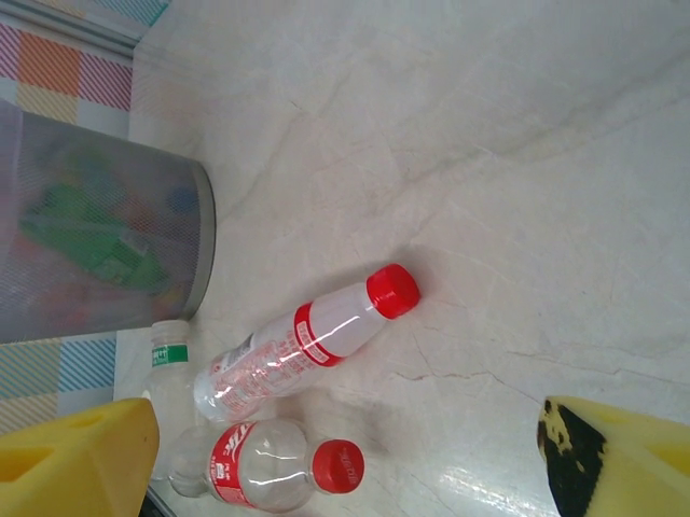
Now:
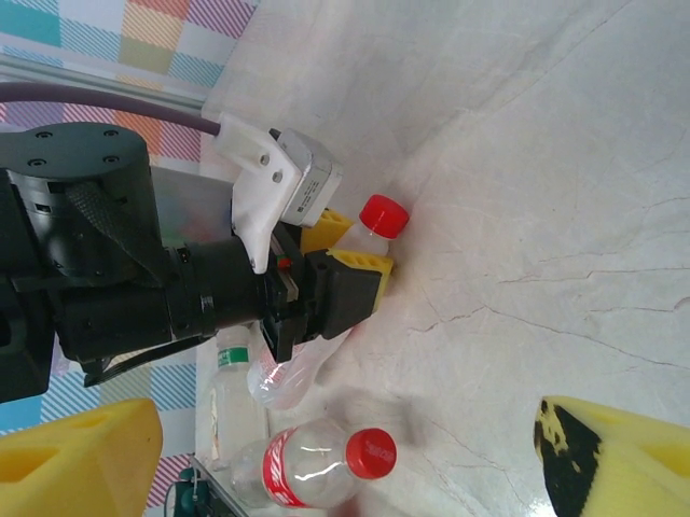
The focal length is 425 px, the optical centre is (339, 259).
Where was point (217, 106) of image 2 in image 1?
[156, 49]
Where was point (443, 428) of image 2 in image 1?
[424, 483]
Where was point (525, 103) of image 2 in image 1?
[564, 167]
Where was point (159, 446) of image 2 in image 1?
on the gripper
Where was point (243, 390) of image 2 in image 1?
[180, 391]
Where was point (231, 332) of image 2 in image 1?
[169, 327]
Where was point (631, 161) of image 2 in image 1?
[684, 266]
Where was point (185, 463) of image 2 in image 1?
hidden
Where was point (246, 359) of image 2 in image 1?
[185, 358]
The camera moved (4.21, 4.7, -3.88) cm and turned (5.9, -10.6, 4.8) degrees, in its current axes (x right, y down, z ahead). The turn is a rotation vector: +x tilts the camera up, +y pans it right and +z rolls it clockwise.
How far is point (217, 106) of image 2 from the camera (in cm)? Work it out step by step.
Same point in image 1: (156, 49)
Lens distortion: small
With the camera's turn undone = (156, 49) rotated by (-5.9, 10.6, -4.8) degrees = (235, 123)
Parallax in x = 235 - 217 = 18 px
Pixels from centre = 235 - 339 = -104 px
Depth = (focal length · move right - pixels from centre · move ahead) / parallax = (425 · 4.21 - (-104) · (-3.88)) / 18 = (1789.25 - 403.52) / 18 = 1385.73 / 18 = 77.0 cm
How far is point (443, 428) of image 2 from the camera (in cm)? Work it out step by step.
Same point in image 1: (424, 483)
Lens distortion: small
With the camera's turn undone = (424, 483) rotated by (-5.9, 10.6, -4.8) degrees = (542, 547)
Parallax in y = 547 - 428 = 119 px
Pixels from centre = 547 - 259 = 288 px
Depth = (focal length · move down - pixels from centre · move ahead) / parallax = (425 · 4.7 - 288 · (-3.88)) / 119 = (1997.5 - (-1117.44)) / 119 = 3114.94 / 119 = 26.2 cm
